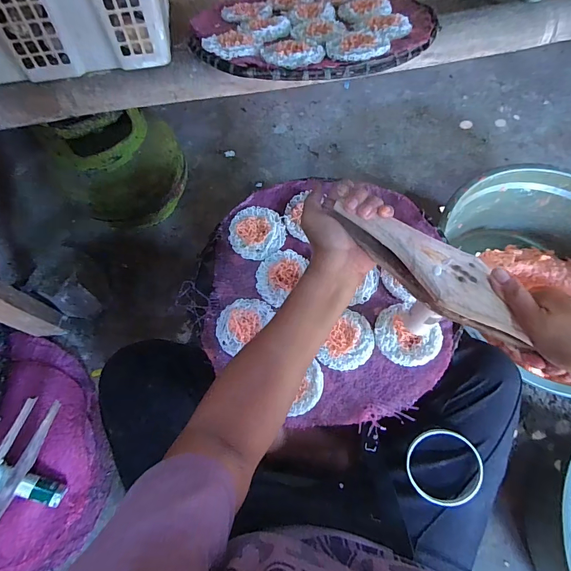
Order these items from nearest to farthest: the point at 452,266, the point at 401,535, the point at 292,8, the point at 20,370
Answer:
the point at 452,266 < the point at 401,535 < the point at 292,8 < the point at 20,370

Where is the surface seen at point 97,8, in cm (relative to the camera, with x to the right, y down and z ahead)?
(-23.0, -33.9, 46.3)

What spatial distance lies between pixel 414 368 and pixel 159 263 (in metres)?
0.600

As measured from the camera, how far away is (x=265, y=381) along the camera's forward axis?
0.365 m

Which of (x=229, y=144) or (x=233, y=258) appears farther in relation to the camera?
(x=229, y=144)

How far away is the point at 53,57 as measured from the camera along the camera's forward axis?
0.490 meters

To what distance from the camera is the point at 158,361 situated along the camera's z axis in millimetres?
514

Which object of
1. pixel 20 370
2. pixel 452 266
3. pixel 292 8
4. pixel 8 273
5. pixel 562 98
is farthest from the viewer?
pixel 562 98

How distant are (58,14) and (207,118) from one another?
565 millimetres

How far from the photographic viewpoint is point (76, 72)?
51.4 cm

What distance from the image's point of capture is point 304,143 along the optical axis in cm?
98.0

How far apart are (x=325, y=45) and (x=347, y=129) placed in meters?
0.536

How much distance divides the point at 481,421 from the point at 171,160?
2.312ft

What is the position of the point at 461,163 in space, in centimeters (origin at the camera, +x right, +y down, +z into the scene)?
(44.6, -31.0, 94.0)

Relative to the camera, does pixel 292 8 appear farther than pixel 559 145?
No

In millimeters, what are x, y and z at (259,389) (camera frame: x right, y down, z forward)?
(-25, 101, 362)

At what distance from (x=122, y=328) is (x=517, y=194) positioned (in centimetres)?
85.7

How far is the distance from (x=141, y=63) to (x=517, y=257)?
2.477ft

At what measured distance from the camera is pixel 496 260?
748mm

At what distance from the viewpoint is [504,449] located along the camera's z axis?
1.564 ft

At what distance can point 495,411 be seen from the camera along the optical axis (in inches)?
18.69

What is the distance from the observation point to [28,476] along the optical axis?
2.083 feet

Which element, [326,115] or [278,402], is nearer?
[278,402]
